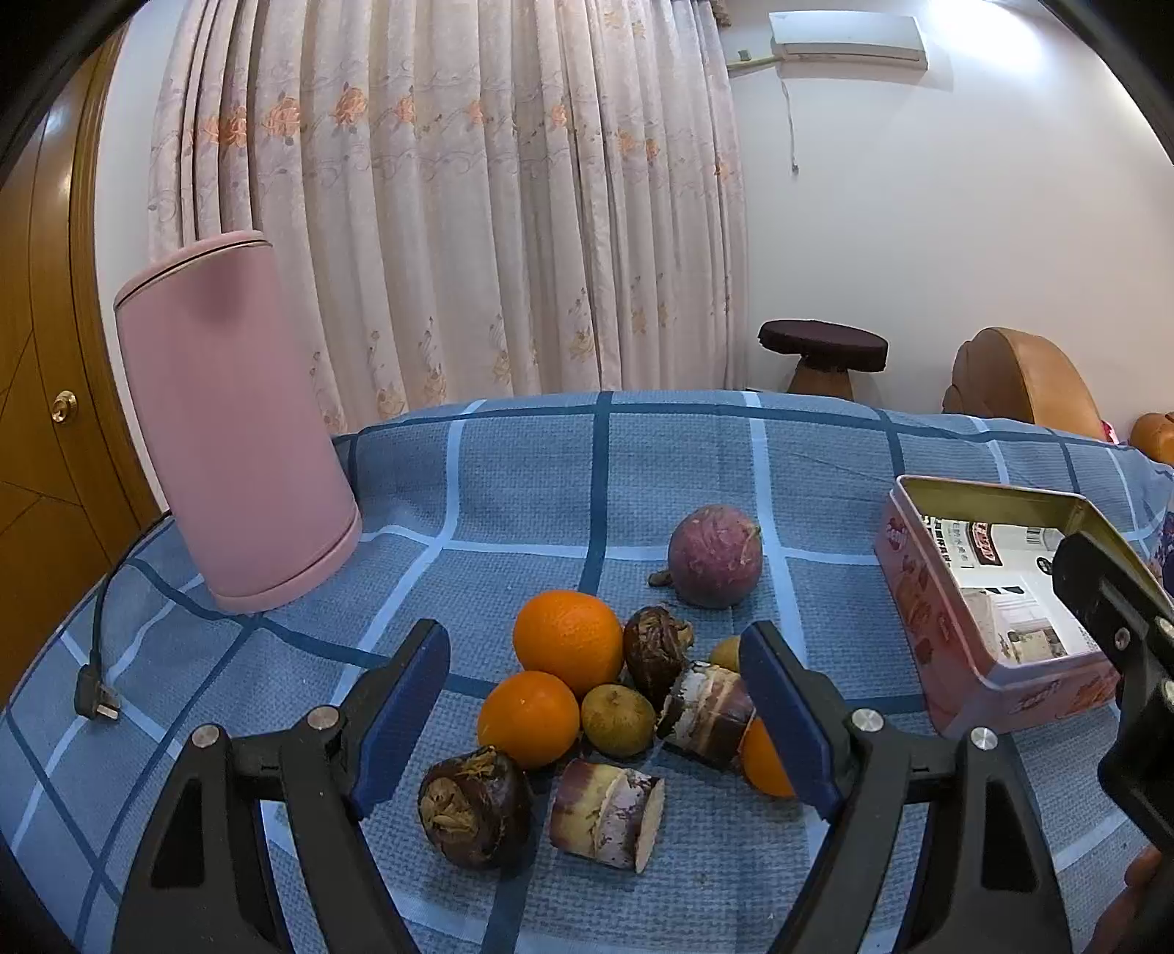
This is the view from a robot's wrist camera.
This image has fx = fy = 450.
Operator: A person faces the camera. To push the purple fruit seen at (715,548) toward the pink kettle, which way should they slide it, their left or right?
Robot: Right
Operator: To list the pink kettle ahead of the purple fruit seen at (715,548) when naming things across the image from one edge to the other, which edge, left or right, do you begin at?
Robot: Left
